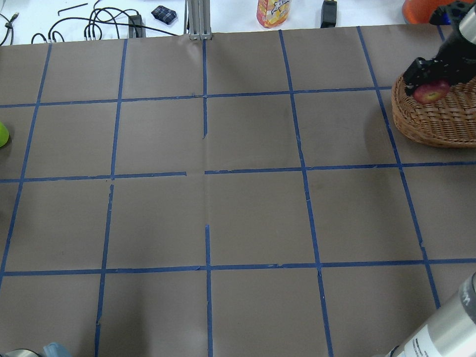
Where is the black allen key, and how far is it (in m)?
(81, 5), 1.285 m
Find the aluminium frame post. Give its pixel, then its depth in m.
(199, 11), 0.975 m
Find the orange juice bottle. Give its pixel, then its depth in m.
(269, 13), 1.161 m
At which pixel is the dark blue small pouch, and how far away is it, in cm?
(166, 16), 120.6 cm
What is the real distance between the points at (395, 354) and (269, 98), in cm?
69.0
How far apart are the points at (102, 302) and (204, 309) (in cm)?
22.6
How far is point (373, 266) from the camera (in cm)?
77.0
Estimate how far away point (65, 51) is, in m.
1.084
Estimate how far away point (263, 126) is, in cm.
93.5
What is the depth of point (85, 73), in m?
1.044
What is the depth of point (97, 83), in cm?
102.9
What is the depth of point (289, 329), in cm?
72.2
